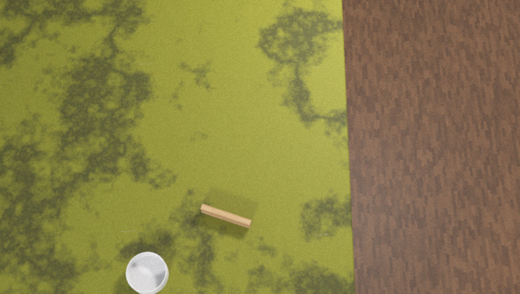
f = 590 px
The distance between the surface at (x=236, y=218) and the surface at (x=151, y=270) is 17.0 cm.
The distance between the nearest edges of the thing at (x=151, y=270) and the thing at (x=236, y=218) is 10.8 cm.
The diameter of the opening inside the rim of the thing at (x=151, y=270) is 6.5 cm.
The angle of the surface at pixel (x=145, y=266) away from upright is 90°.
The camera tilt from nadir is 23°.
